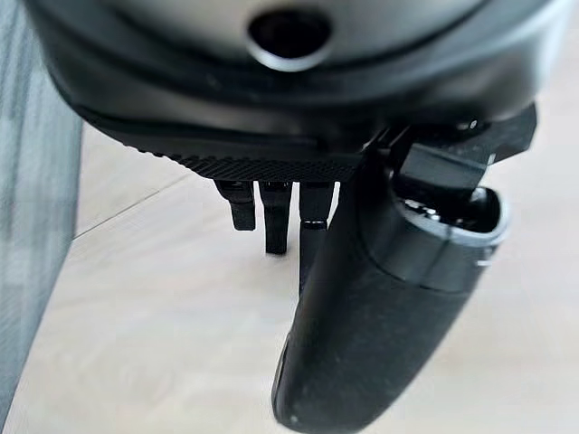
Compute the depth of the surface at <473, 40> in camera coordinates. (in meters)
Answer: Approx. 0.040 m.
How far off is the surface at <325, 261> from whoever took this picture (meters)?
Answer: Approx. 0.063 m.
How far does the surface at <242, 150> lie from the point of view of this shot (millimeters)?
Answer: Approx. 61 mm.
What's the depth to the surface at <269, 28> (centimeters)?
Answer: Approx. 4.0 cm.
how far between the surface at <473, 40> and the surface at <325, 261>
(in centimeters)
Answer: Approx. 4.7 cm.
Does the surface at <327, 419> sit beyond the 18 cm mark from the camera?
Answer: No.
